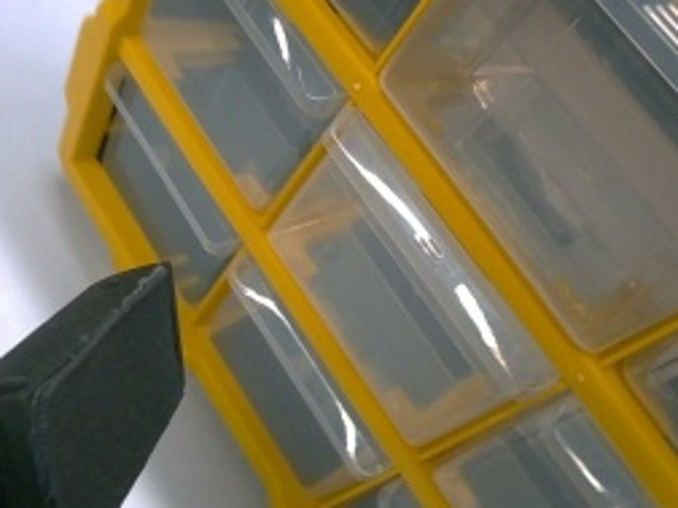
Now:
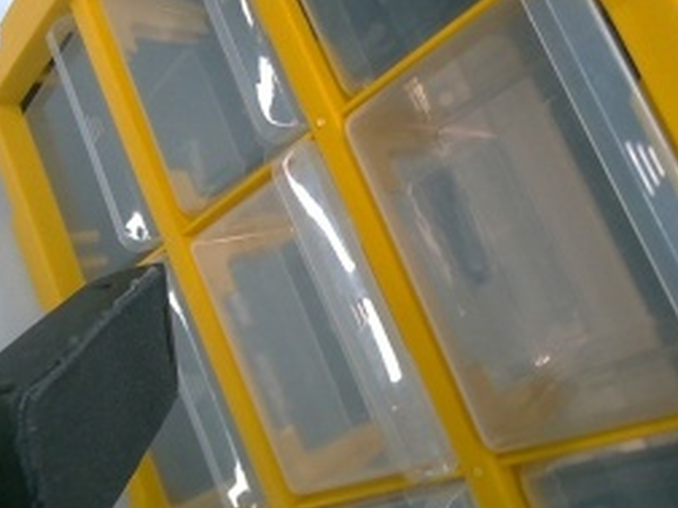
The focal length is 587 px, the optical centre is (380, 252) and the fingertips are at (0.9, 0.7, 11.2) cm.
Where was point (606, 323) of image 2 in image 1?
out of view
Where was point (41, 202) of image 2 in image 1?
[132, 238]
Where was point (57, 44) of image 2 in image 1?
[115, 91]
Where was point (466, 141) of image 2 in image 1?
[505, 79]
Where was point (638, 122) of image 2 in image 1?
out of view
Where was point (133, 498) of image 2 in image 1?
[269, 486]
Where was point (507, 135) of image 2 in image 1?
[544, 68]
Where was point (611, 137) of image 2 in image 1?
[628, 5]
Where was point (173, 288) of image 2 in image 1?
[260, 280]
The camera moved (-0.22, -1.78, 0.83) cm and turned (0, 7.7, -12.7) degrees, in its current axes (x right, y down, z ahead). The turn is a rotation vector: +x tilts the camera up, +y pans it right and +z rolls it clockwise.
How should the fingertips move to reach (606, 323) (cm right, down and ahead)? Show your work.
Same point in image 1: out of view, so can't triangulate
Depth: about 15.3 cm
Right of the camera = (x - centre x) * depth / focal length = (606 - 380) * 15.3 / 587 = 5.9 cm
Down from the camera = (y - centre y) * depth / focal length = (323 - 252) * 15.3 / 587 = 1.9 cm
Offset = (right, down, depth) - fingertips = (5.9, 1.9, 15.3) - (0.9, 0.7, 11.2) = (5.0, 1.2, 4.1) cm
Between the fingers? no
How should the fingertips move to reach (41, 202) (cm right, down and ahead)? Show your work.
Same point in image 1: (132, 238)
Lens distortion: small
With the camera's turn undone = (132, 238) rotated by (0, -7.7, 12.7) degrees = (44, 170)
Parallax in y = 170 - 202 = -32 px
Pixels from centre = 170 - 252 = -82 px
Depth = (focal length * move down - pixels from centre * move ahead) / parallax = (587 * (-1.78) - (-82) * 0.83) / (-32) = (-1044.86 - (-68.06)) / (-32) = -976.8 / (-32) = 30.5 cm
Right of the camera = (x - centre x) * depth / focal length = (41 - 380) * 30.5 / 587 = -17.6 cm
Down from the camera = (y - centre y) * depth / focal length = (202 - 252) * 30.5 / 587 = -2.6 cm
Offset = (right, down, depth) - fingertips = (-17.6, -2.6, 30.5) - (0.9, 0.7, 11.2) = (-18.5, -3.3, 19.3) cm
Between the fingers? no
